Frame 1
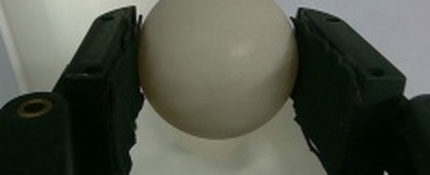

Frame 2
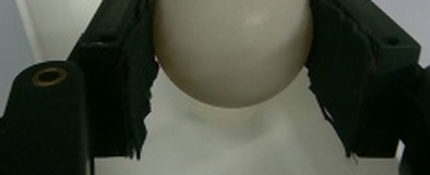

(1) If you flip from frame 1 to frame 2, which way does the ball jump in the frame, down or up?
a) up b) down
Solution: a) up
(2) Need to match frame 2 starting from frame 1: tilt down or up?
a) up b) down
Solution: b) down
